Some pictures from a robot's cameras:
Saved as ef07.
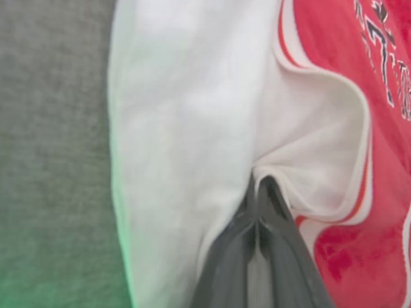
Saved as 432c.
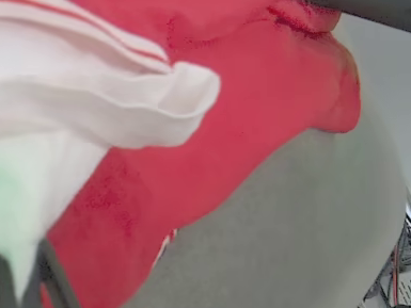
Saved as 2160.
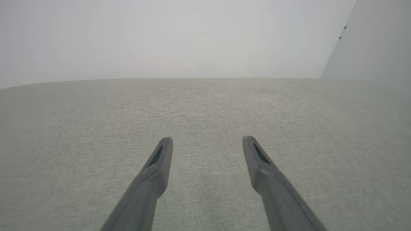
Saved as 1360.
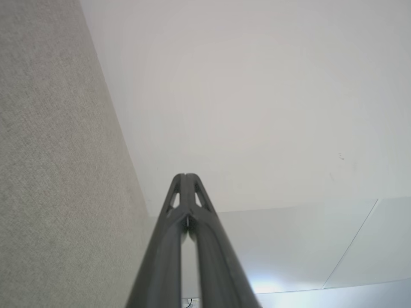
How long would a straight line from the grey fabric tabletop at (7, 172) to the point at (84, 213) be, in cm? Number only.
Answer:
11.8
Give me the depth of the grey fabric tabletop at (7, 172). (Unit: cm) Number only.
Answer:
14.6
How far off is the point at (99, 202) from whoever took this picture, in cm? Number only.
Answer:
28.7
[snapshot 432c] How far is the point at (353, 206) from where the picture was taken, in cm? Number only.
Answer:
40.7
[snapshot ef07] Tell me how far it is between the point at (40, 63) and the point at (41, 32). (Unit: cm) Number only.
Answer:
0.7
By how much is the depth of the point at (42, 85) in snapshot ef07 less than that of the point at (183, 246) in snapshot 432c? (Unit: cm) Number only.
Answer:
16.5
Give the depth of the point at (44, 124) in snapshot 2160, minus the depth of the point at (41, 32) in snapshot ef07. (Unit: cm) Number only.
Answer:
18.5
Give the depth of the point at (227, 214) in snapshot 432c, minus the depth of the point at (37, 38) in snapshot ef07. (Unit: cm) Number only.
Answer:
20.2
